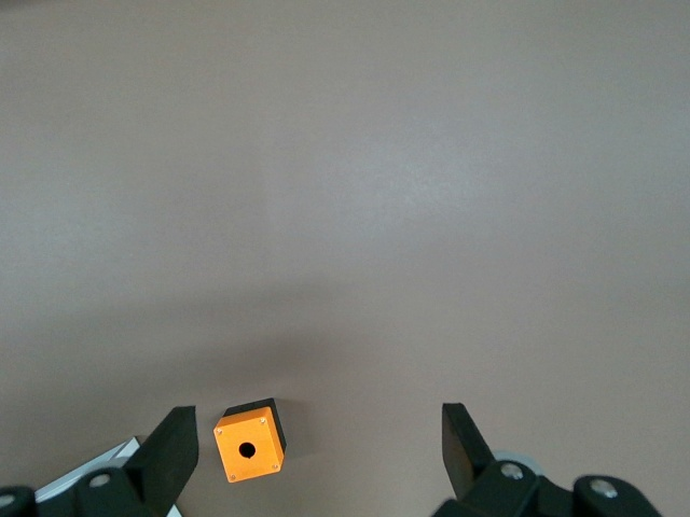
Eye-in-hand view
the spot at (x=328, y=63) distance from viewpoint (meters) = 0.56
distance from camera to the spot at (x=339, y=403) (meters) = 0.61
the spot at (x=604, y=167) z distance from camera (meters) = 0.58
distance camera to the spot at (x=138, y=97) (meters) = 0.57
the spot at (x=346, y=442) depth (meters) = 0.61
dist the spot at (x=339, y=403) to the spot at (x=654, y=404) (meters) = 0.47
the spot at (x=236, y=401) range from camera (meters) = 0.60
